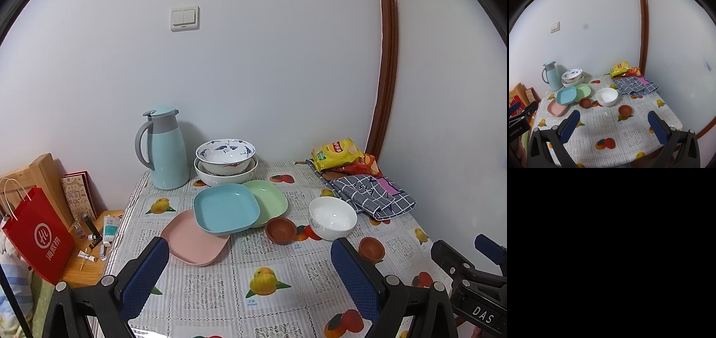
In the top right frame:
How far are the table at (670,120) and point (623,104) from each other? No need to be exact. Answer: about 0.29 m
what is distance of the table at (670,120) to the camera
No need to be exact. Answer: about 0.33 m
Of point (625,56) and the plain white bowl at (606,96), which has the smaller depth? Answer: the plain white bowl at (606,96)
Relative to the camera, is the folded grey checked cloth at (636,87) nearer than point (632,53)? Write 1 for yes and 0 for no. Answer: 1
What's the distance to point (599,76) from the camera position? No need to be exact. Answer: about 0.71 m
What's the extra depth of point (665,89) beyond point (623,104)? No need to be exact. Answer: about 0.11 m
